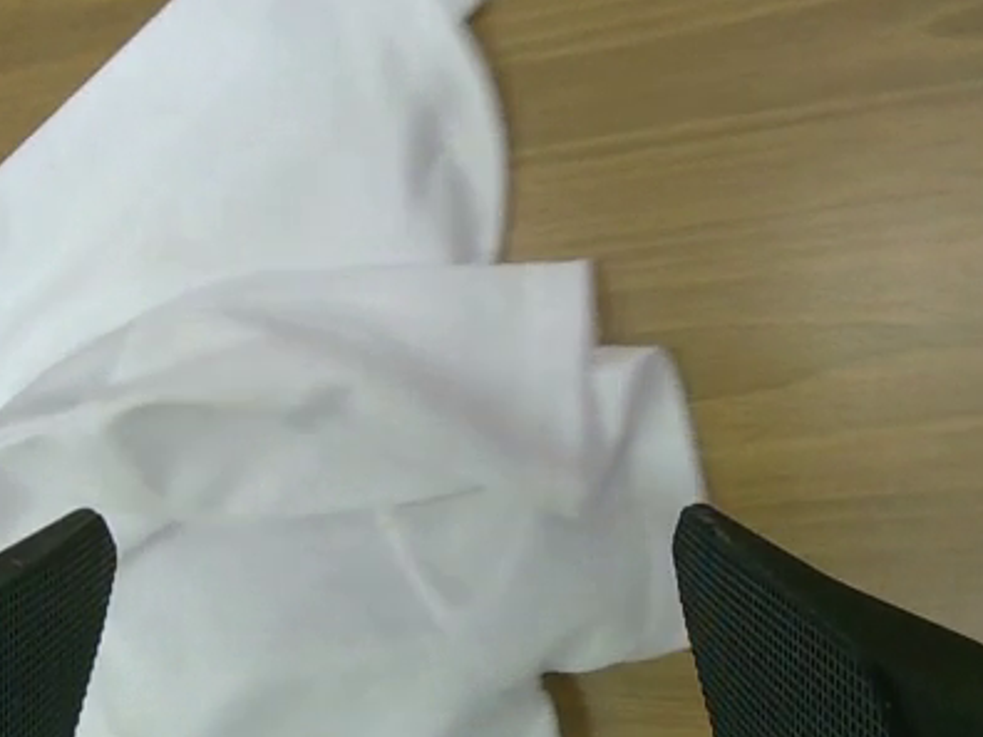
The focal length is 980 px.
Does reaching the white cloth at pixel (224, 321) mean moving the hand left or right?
left
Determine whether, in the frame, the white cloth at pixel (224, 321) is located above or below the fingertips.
above
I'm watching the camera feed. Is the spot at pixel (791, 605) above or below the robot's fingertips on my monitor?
below
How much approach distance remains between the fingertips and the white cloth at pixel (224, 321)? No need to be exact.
roughly 4 inches
